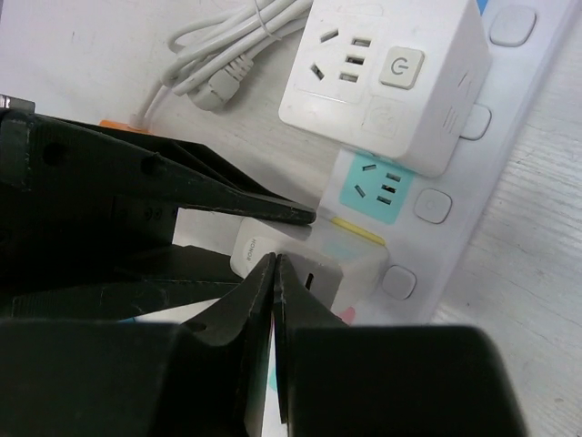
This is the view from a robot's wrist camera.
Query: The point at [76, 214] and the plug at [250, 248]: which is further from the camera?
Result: the plug at [250, 248]
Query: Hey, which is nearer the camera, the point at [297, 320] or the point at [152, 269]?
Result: the point at [297, 320]
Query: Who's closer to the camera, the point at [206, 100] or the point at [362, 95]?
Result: the point at [362, 95]
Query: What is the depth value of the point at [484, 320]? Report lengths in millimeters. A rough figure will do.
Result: ~188 mm
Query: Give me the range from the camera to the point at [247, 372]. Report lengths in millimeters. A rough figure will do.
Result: ~61 mm
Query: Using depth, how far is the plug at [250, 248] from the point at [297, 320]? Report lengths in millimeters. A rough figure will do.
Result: ~83 mm
